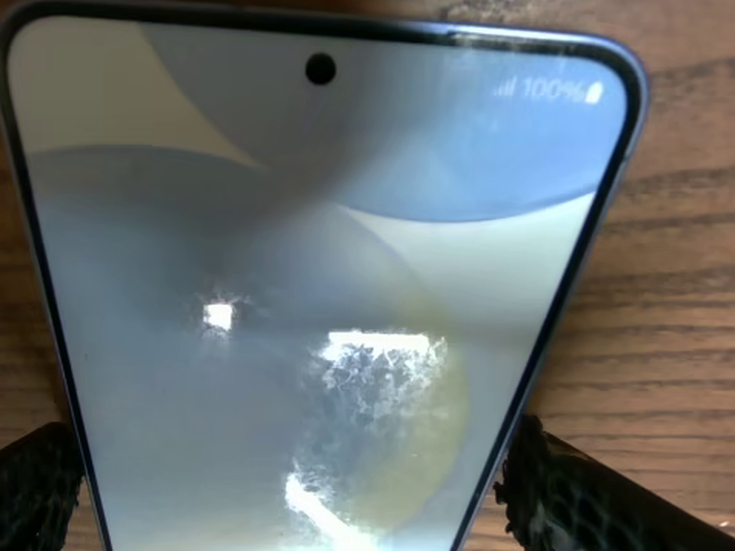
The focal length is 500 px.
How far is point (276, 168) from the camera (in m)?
0.062
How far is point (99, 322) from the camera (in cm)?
7.5
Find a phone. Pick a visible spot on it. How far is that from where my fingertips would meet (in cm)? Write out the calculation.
Where the fingertips would meet: pixel (296, 452), depth ~ 9.5 cm
Phone: pixel (315, 183), depth ~ 6.2 cm
Forward = object depth - fingertip depth = 6.2 - 9.5 = -3.3 cm
Right of the fingertips ~ 0.3 cm
Down from the fingertips ~ -4.5 cm
Total distance = sqrt(forward**2 + right**2 + down**2) = sqrt((-3.3)**2 + 0.3**2 + (-4.5)**2) = 5.6 cm
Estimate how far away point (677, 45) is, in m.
0.061
